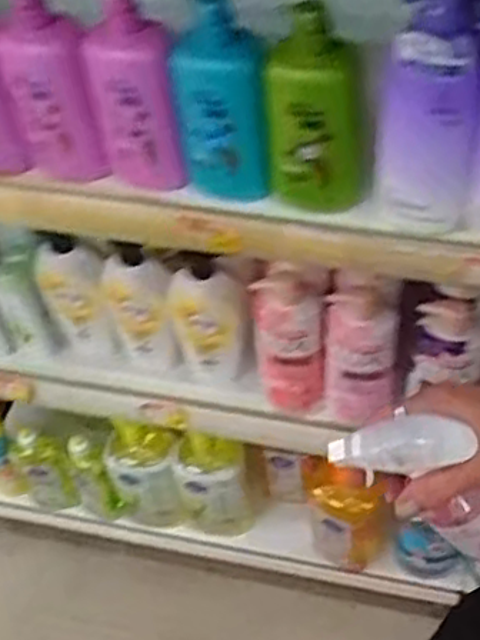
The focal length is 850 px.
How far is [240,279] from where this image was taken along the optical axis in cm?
104.9

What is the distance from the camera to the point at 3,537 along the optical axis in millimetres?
1606

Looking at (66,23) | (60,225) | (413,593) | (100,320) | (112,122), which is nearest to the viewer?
(66,23)

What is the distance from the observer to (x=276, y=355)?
1064mm

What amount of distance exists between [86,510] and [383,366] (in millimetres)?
659

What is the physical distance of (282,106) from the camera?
30.23 inches

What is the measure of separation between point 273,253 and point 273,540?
2.081ft

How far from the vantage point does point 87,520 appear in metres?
1.468

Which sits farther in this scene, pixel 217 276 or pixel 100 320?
pixel 100 320

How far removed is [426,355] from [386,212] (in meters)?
0.228

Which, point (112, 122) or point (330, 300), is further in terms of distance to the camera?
point (330, 300)

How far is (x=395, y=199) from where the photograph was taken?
81.1cm

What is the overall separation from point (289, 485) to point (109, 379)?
350 mm

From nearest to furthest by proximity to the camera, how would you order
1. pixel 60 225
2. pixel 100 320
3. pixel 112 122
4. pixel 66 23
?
pixel 66 23 < pixel 112 122 < pixel 60 225 < pixel 100 320

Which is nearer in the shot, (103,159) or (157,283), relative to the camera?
(103,159)

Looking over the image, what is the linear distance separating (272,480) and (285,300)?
0.434m

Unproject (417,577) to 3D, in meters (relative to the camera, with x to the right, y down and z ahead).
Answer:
(0.282, 0.409, 1.309)

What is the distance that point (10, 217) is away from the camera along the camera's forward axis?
992 mm

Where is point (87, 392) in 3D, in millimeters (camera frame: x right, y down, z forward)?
(-212, 102, 1196)

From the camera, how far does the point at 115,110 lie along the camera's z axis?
841 mm

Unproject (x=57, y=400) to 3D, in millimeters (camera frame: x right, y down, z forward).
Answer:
(-263, 118, 1241)

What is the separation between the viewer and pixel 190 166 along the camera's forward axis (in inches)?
34.16

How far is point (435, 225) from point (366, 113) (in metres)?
0.124
